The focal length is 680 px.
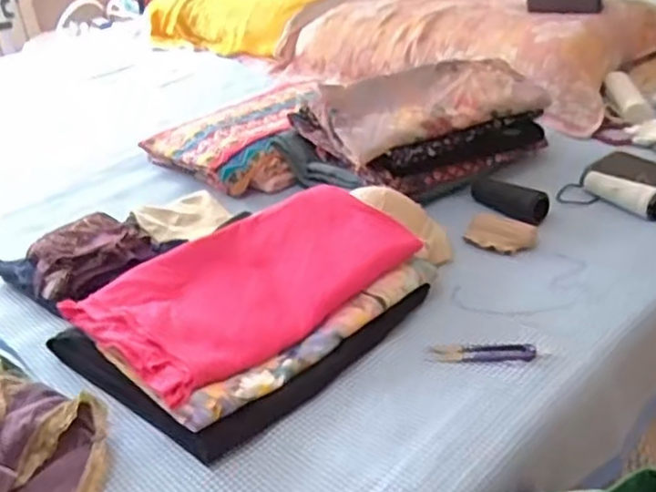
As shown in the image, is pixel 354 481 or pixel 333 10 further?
pixel 333 10

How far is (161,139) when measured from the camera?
107.3 cm

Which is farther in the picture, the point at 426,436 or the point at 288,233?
the point at 288,233

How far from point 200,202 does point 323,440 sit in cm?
44.0

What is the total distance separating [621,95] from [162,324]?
2.749ft

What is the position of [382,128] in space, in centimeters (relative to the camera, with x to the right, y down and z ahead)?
(7.0, -15.1, 87.2)

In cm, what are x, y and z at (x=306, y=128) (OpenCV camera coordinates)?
(-3.0, -16.5, 95.4)

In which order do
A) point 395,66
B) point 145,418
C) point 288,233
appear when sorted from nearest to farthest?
point 145,418 → point 288,233 → point 395,66

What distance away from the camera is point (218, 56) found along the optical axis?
156.6cm

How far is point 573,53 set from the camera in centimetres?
113.3

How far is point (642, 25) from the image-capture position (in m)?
1.18

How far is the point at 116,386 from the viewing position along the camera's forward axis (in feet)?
2.04

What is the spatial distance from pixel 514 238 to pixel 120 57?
134.0 cm

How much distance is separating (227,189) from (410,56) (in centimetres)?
48.4

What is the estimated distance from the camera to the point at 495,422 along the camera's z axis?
1.941 feet

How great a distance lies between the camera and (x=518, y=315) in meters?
0.69

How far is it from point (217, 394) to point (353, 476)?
132 millimetres

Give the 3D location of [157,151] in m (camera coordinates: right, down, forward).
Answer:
(-0.264, -0.146, 1.046)

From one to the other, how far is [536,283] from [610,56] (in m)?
0.63

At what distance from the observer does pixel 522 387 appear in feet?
2.03

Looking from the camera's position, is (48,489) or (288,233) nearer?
(48,489)

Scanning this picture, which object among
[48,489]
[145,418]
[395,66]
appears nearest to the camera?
[48,489]

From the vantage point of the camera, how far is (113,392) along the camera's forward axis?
62.6 cm
